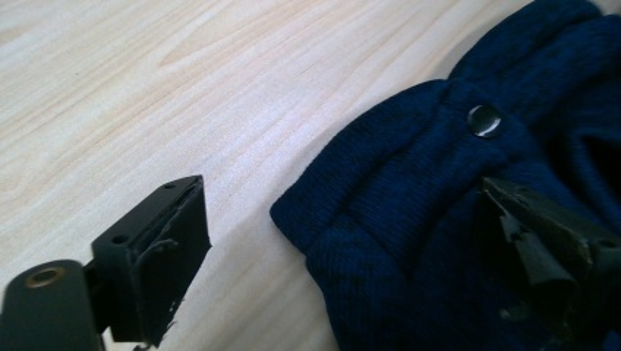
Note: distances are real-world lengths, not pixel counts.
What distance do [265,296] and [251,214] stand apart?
0.103ft

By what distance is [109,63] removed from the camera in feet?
0.47

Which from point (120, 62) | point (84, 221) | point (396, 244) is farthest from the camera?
point (120, 62)

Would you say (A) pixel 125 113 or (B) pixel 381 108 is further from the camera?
(A) pixel 125 113

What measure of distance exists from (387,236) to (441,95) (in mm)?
51

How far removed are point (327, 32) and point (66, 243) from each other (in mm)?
143

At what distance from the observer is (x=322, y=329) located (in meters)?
0.12

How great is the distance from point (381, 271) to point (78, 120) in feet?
0.45

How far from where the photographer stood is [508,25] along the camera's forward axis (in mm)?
126

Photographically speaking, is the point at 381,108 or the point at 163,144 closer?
the point at 381,108

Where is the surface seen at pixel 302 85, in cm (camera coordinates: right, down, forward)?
(-0.4, -4.1, 14.5)

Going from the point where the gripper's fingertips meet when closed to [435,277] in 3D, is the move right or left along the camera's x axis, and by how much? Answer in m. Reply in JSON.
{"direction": "right", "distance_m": 0.026}

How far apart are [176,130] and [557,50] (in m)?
0.15

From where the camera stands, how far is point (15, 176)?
126mm

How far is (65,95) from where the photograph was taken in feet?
0.45

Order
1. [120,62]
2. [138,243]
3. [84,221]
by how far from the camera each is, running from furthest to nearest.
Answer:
[120,62] → [84,221] → [138,243]

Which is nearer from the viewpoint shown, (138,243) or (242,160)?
(138,243)

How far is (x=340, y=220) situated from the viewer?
10.0cm

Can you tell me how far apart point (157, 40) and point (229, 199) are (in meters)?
0.09

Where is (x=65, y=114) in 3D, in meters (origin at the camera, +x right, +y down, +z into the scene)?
(-0.105, -0.026, 0.135)

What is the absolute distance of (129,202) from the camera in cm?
12.5

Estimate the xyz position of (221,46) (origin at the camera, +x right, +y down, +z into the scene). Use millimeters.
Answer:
(-42, -61, 150)

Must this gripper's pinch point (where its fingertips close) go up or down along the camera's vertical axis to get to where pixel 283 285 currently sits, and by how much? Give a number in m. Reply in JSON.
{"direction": "down", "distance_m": 0.034}

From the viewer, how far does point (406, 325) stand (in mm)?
91

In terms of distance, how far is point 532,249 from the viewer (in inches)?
2.72

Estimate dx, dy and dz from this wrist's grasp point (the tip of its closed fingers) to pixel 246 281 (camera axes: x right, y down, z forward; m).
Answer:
(-0.033, 0.032, 0.005)

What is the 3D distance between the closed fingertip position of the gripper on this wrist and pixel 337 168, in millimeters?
14
